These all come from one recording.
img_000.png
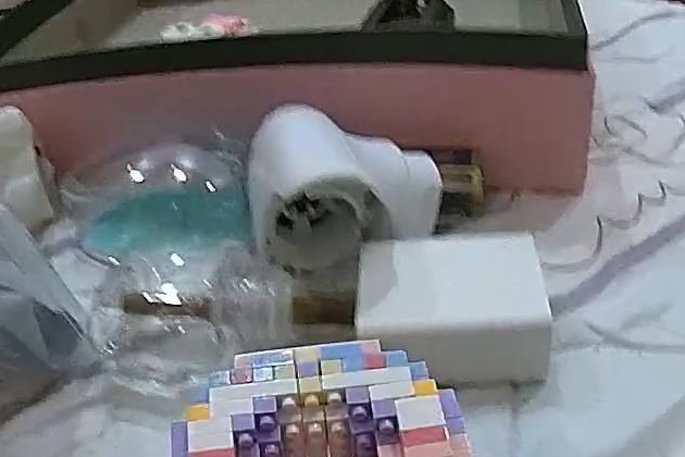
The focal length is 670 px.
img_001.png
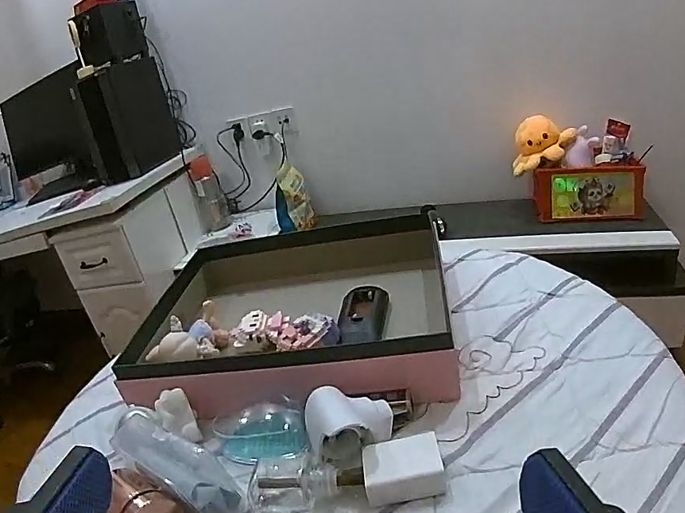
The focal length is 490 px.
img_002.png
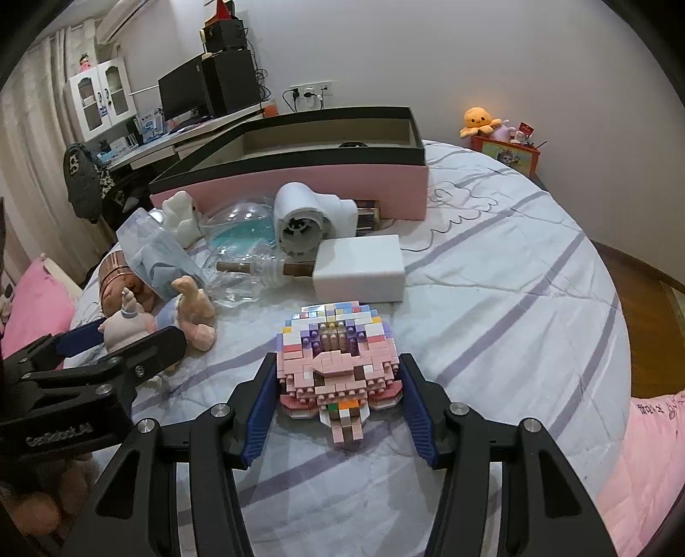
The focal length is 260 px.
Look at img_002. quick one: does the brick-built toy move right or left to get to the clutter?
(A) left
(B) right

B

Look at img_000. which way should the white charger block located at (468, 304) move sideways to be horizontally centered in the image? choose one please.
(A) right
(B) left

B

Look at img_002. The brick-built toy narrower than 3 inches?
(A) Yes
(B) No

A

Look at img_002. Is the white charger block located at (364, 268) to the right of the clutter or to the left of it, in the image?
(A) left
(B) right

A

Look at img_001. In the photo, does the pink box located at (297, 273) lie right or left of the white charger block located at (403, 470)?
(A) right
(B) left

B

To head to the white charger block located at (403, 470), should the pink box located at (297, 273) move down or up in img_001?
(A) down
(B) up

A

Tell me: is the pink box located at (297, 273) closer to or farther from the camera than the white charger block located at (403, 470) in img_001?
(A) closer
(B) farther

B

